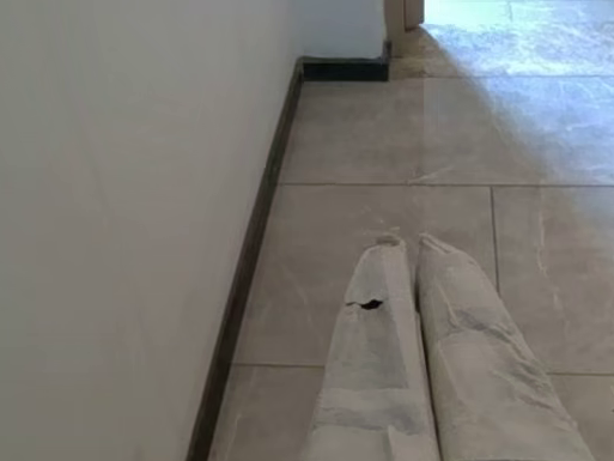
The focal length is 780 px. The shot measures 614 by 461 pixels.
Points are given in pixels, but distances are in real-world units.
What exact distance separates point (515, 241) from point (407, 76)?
1.819ft

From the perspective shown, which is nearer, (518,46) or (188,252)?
(188,252)

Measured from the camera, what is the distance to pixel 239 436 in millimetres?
953

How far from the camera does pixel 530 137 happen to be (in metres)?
1.409

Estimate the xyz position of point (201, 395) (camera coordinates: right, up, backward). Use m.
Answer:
(-0.128, -0.202, -0.945)

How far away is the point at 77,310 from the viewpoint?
62.7 cm

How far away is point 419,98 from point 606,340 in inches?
27.18

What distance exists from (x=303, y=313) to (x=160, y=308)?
0.331 meters

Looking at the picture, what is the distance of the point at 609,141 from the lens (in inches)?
54.07

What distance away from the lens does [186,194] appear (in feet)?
2.976

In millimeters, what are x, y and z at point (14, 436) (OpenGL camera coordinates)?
(-195, -138, -521)

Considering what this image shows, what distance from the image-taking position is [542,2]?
185.6 centimetres

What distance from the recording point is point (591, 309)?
106.3cm

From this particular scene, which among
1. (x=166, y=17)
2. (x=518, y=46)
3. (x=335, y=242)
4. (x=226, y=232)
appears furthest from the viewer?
(x=518, y=46)

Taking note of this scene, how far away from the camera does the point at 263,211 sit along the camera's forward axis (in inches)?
50.31

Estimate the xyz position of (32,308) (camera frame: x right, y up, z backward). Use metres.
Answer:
(-0.193, -0.056, -0.559)

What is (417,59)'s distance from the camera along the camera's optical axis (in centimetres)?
167.7

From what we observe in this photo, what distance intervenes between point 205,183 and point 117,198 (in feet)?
0.906

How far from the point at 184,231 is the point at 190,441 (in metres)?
0.241

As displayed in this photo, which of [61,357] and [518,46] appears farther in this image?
[518,46]

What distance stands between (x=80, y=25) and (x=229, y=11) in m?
0.464

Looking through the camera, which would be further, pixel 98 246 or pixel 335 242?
pixel 335 242

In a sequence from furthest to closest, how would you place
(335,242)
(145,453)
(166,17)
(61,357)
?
1. (335,242)
2. (166,17)
3. (145,453)
4. (61,357)
